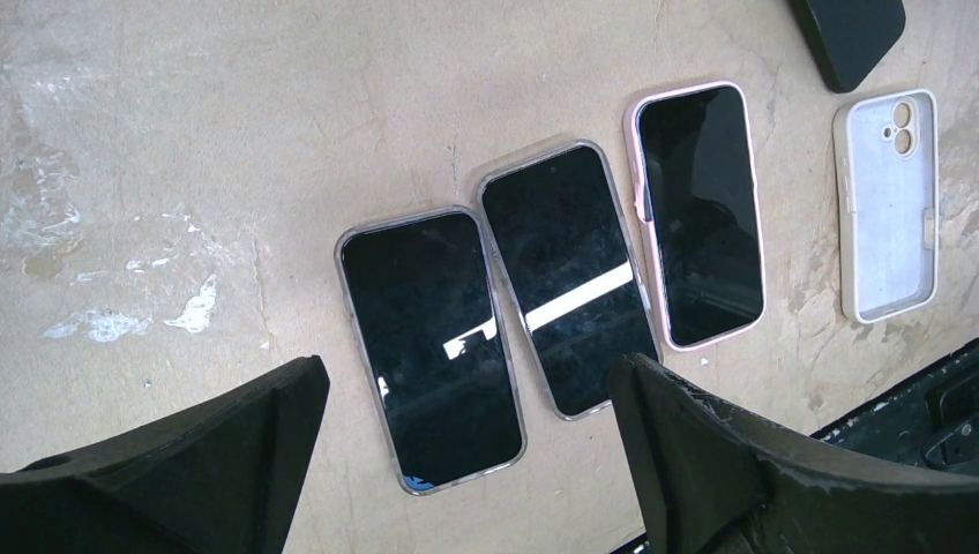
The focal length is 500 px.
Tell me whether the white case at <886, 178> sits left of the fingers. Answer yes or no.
no
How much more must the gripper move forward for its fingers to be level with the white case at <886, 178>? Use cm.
19.6 cm
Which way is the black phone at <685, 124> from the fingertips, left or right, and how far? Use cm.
11.4 cm to the right
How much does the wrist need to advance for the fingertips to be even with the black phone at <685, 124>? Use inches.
6.7 in
